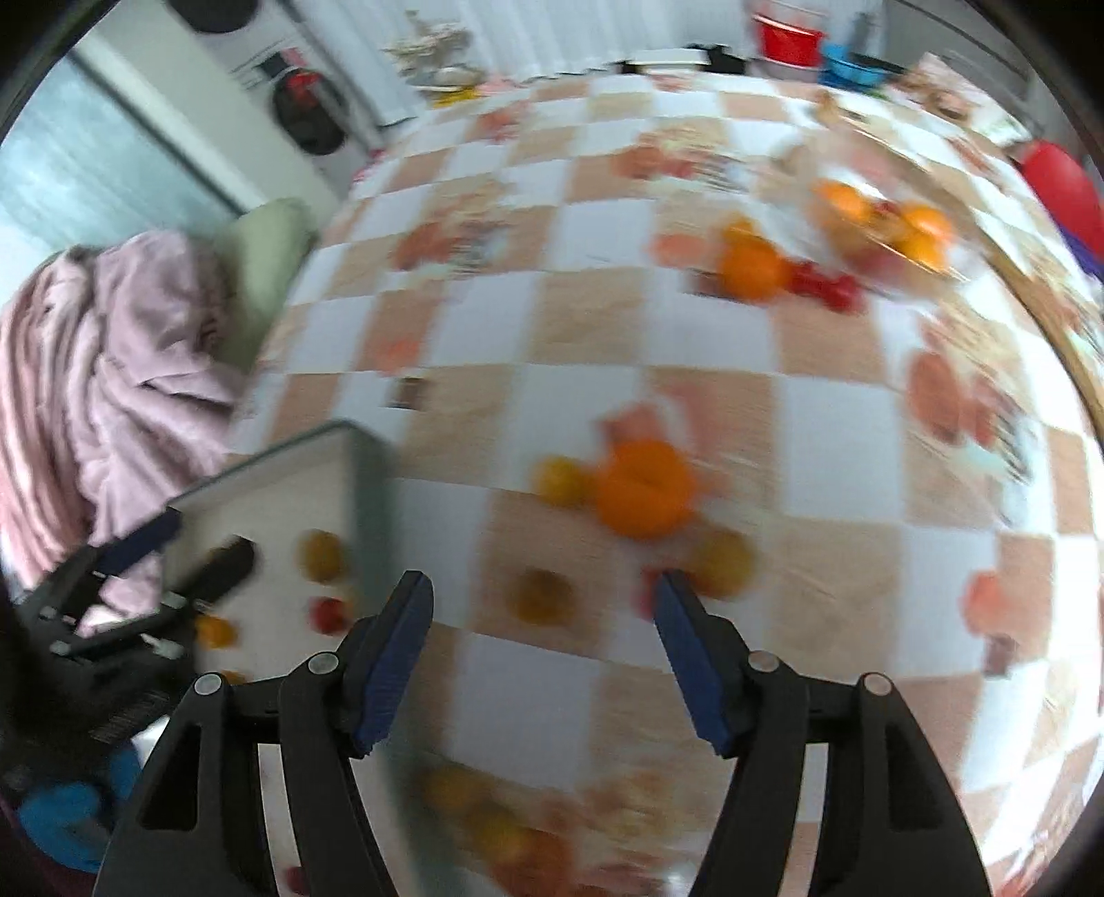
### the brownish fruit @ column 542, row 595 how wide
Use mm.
28 millimetres

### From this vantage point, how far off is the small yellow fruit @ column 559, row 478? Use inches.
7.0 inches

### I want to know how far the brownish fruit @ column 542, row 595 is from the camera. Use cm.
16.8 centimetres

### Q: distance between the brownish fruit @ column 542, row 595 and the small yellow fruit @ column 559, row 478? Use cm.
4.9 centimetres

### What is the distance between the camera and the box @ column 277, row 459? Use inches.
8.1 inches

